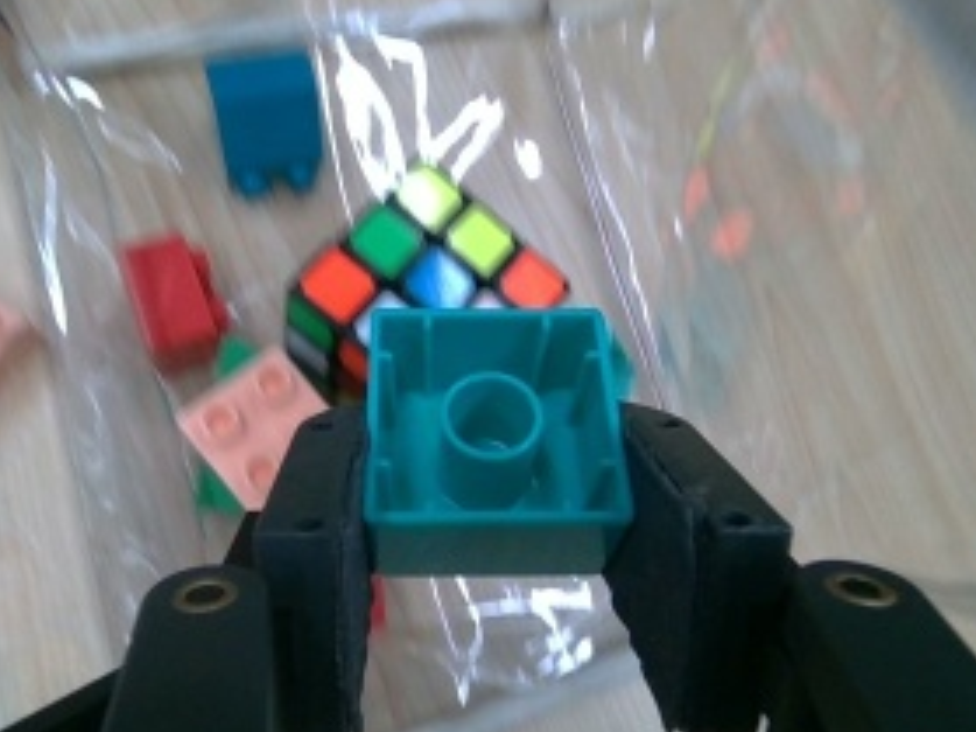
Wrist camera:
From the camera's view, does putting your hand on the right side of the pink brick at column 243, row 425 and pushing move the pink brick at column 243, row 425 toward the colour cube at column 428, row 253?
no

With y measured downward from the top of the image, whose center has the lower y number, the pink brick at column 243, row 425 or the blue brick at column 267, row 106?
the blue brick

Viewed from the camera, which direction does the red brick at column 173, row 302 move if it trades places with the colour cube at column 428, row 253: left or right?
right

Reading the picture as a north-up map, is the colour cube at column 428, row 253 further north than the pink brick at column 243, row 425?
yes

